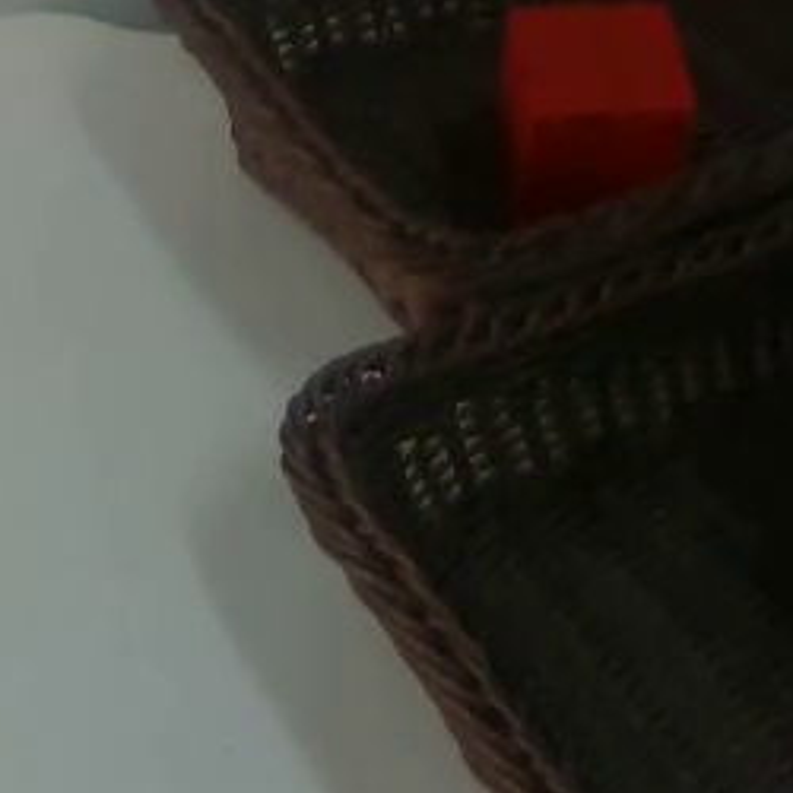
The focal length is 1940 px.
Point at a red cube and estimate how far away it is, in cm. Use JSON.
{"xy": [597, 84], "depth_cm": 57.4}
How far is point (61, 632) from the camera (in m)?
0.533
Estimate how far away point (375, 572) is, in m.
0.466
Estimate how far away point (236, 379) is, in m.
0.595
